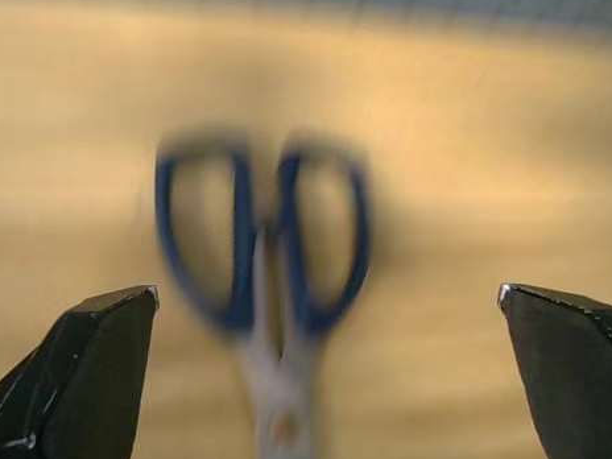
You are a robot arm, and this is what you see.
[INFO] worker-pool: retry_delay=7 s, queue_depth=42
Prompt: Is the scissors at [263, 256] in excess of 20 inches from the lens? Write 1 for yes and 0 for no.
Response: 0

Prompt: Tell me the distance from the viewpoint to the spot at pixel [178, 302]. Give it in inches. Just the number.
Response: 7.0

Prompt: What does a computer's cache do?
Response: It keeps frequently used data close at hand so it can be accessed faster.

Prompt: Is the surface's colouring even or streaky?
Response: It has soft, blurry streaks of lighter and darker tan.

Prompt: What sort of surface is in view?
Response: It is a light tan surface that looks like wood.

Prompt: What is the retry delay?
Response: 7 s

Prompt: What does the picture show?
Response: A blurry pair of scissors with dark blue handles lies on a light wood-coloured surface, with dark gripper fingers at the lower left and right edges.

